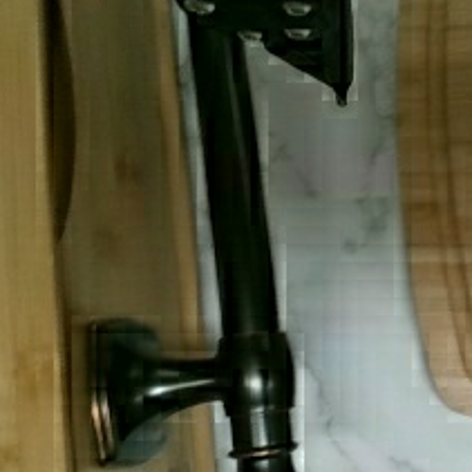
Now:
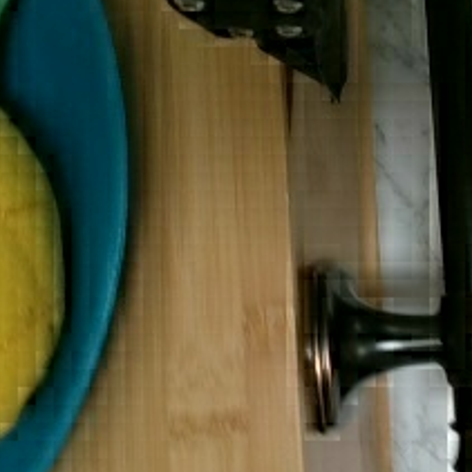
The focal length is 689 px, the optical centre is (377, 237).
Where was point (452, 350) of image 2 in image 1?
[225, 385]
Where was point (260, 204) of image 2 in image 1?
[31, 266]
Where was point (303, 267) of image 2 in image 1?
[85, 322]
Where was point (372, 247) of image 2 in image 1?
[193, 312]
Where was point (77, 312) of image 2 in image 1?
out of view
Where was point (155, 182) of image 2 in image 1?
out of view
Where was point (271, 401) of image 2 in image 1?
[39, 434]
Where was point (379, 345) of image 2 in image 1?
[159, 387]
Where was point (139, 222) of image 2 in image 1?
out of view
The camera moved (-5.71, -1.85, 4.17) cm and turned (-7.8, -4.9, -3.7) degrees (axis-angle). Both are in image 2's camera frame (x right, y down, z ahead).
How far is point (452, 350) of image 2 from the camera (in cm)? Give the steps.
In image 1: (225, 385)
Lens distortion: small
Without the rotation = (225, 385) rotated by (7.8, 4.9, 3.7) degrees = (282, 280)
Disparity in x = 282 - 452 = -170 px
Pixels from centre = 282 - 377 = -95 px
Depth = (focal length · move right - pixels from centre · move ahead) / disparity = (689 · (-5.71) - (-95) · 4.17) / (-170) = (-3934.19 - (-396.15)) / (-170) = -3538.04 / (-170) = 20.8 cm
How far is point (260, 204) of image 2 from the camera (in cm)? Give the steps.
In image 1: (31, 266)
Lens distortion: small
Without the rotation = (31, 266) rotated by (7.8, 4.9, 3.7) degrees = (102, 153)
Disparity in x = 102 - 260 = -158 px
Pixels from centre = 102 - 377 = -275 px
Depth = (focal length · move right - pixels from centre · move ahead) / disparity = (689 · (-5.71) - (-275) · 4.17) / (-158) = (-3934.19 - (-1146.75)) / (-158) = -2787.44 / (-158) = 17.6 cm
